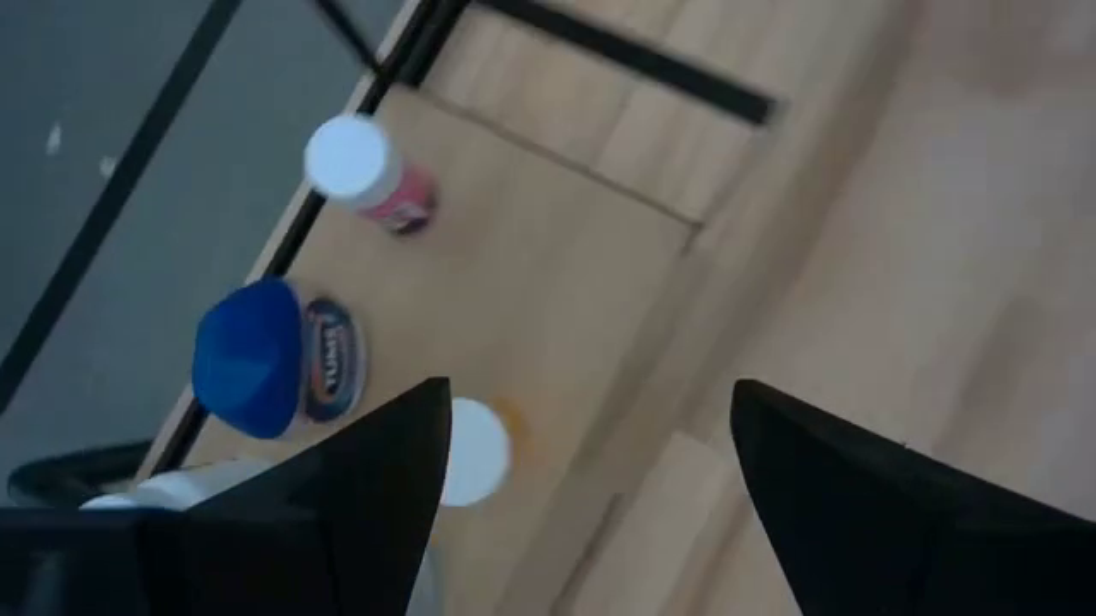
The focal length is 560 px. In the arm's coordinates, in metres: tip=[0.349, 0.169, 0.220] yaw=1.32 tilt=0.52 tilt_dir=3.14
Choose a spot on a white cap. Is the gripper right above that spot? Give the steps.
White cap: at (476, 444)
Where the gripper would land: (623, 404)
Error right in the image ~ -0.060 m
Error up in the image ~ -0.016 m
Image right, in the arm's axes = (cos(yaw), sin(yaw)) = (cos(1.32), sin(1.32)) = (0.248, 0.969)
Image up, in the arm's axes = (-sin(yaw), cos(yaw)) = (-0.969, 0.248)
Move = error right * image right + error up * image up = -0.060 * (0.248, 0.969) + (-0.016) * (-0.969, 0.248) = (0.001, -0.062) m
New position = tip + move = (0.349, 0.169) + (0.001, -0.062) = (0.350, 0.107) m
Length of the move = sqrt(0.001**2 + (-0.062)**2) = 0.062 m
Lined up (within 0.02 m)? 0.062 >= 0.02, so no
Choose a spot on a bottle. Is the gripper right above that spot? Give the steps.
Bottle: at (360, 171)
Where the gripper would land: (623, 404)
Error right in the image ~ -0.108 m
Error up in the image ~ 0.099 m
Image right, in the arm's axes = (cos(yaw), sin(yaw)) = (cos(1.32), sin(1.32)) = (0.248, 0.969)
Image up, in the arm's axes = (-sin(yaw), cos(yaw)) = (-0.969, 0.248)
Move = error right * image right + error up * image up = -0.108 * (0.248, 0.969) + 0.099 * (-0.969, 0.248) = (-0.123, -0.080) m
New position = tip + move = (0.349, 0.169) + (-0.123, -0.080) = (0.226, 0.089) m
Length of the move = sqrt((-0.123)**2 + (-0.080)**2) = 0.147 m
Lined up (within 0.02 m)? 0.147 >= 0.02, so no
